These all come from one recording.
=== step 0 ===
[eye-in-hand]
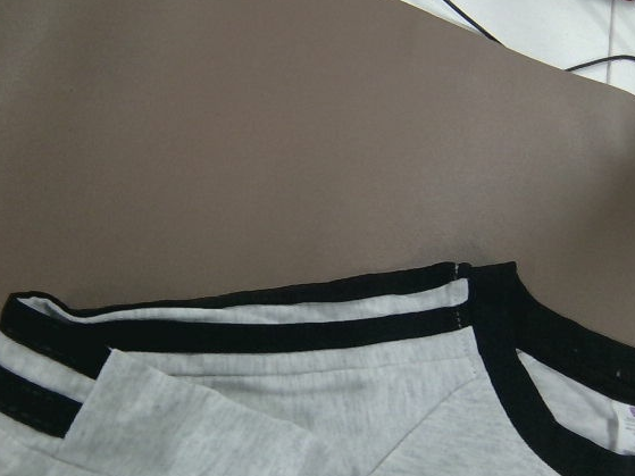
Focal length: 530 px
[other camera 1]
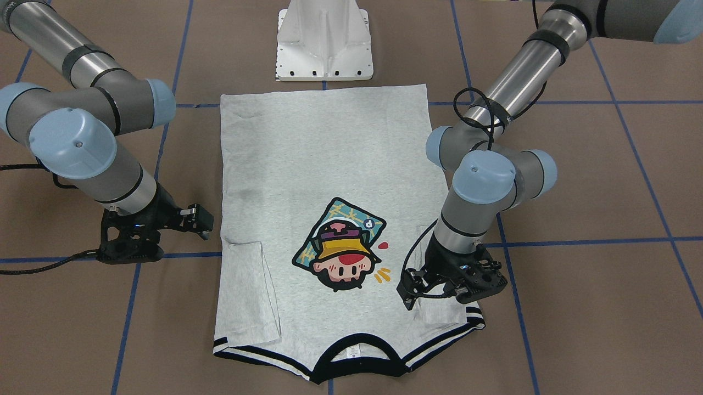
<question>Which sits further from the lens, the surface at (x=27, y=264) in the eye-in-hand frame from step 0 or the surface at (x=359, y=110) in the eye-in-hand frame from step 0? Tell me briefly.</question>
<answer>That would be the surface at (x=359, y=110) in the eye-in-hand frame from step 0.</answer>
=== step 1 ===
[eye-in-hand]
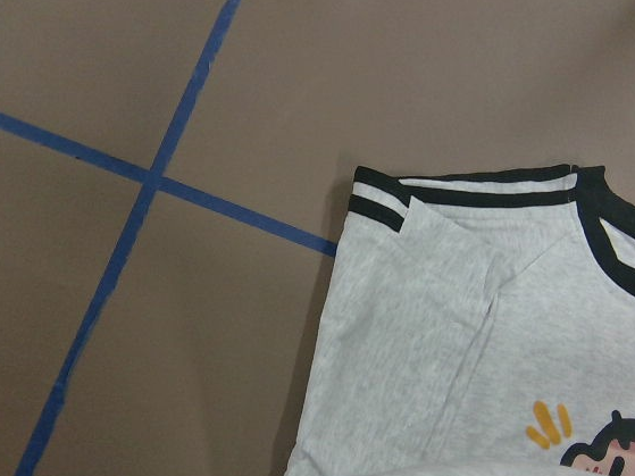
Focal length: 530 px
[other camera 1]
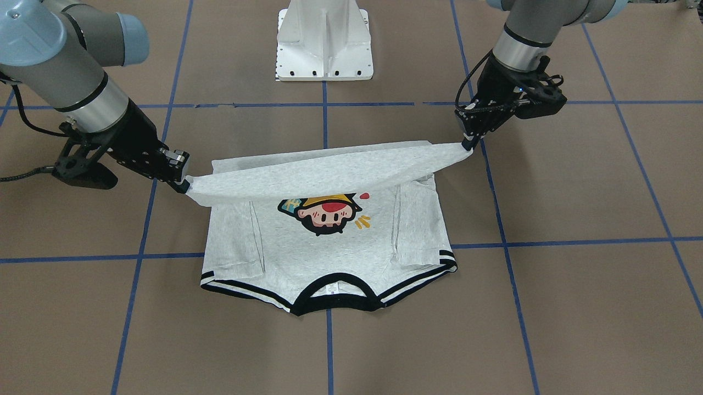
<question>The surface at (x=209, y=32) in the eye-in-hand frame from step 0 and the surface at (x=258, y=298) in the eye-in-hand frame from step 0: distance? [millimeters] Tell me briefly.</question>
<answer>Just about 137 millimetres.</answer>
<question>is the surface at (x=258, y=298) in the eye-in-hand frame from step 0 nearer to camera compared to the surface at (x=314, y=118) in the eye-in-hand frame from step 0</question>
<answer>Yes.</answer>
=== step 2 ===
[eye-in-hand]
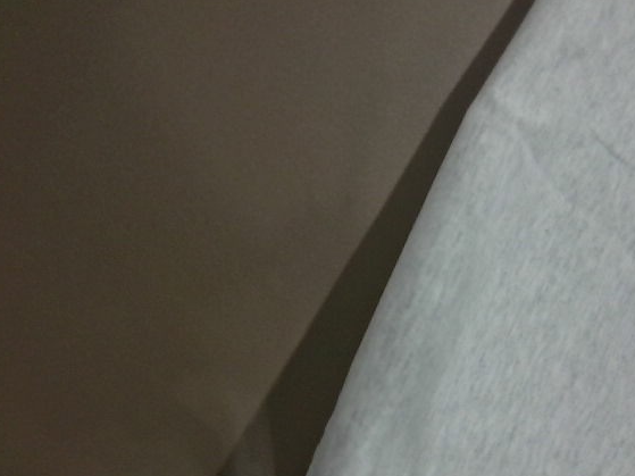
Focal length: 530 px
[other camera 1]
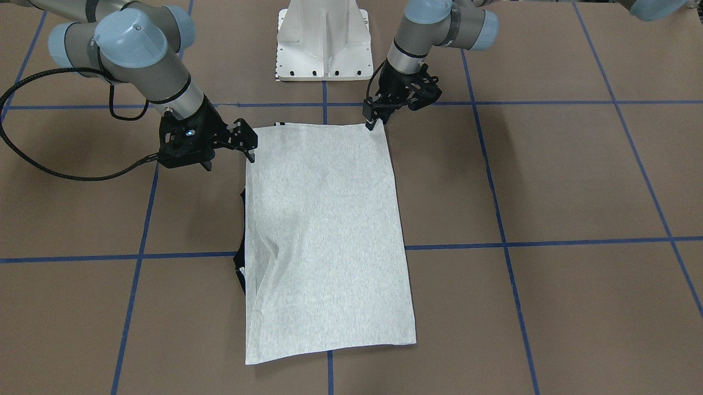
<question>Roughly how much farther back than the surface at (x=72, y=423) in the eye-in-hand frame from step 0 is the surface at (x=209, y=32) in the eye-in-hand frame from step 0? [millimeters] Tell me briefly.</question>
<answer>78 millimetres.</answer>
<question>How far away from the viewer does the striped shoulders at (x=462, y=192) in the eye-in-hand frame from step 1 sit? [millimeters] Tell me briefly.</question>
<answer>I'd estimate 392 millimetres.</answer>
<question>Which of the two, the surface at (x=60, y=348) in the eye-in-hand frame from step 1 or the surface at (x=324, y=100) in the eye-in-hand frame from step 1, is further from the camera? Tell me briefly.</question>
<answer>The surface at (x=324, y=100) in the eye-in-hand frame from step 1 is deeper.</answer>
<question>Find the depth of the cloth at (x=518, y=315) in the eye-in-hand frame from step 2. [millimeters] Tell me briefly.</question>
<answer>196 millimetres, roughly.</answer>
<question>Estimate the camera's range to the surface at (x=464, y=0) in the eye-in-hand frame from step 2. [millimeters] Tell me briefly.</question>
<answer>That's 191 millimetres.</answer>
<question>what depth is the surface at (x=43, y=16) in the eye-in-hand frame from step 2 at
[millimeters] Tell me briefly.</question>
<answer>153 millimetres.</answer>
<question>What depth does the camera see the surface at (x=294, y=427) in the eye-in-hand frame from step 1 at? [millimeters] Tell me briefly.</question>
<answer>331 millimetres from the camera.</answer>
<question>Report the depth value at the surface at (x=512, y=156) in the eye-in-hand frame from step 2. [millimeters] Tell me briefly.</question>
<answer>193 millimetres.</answer>
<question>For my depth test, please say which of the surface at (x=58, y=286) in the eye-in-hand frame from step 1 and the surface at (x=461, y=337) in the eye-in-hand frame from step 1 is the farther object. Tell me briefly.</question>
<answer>The surface at (x=461, y=337) in the eye-in-hand frame from step 1 is the farther one.</answer>
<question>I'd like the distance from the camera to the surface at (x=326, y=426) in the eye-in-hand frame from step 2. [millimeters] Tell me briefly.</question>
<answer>Maybe 175 millimetres.</answer>
